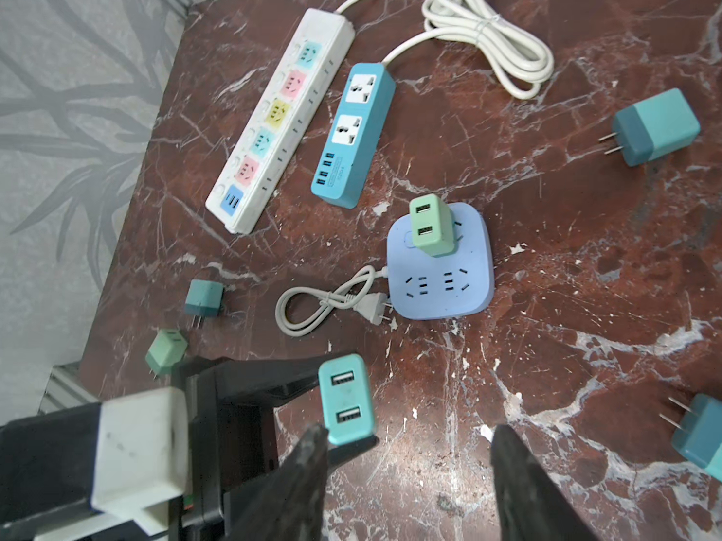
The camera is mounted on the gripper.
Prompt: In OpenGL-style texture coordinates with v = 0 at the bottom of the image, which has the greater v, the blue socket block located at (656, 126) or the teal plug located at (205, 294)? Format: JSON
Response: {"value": "the blue socket block"}

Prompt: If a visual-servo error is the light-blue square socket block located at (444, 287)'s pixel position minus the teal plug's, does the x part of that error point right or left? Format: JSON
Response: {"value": "right"}

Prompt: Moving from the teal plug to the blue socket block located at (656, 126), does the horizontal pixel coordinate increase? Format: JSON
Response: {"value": "yes"}

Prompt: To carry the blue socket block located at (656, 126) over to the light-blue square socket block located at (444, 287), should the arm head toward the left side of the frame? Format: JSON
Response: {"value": "yes"}

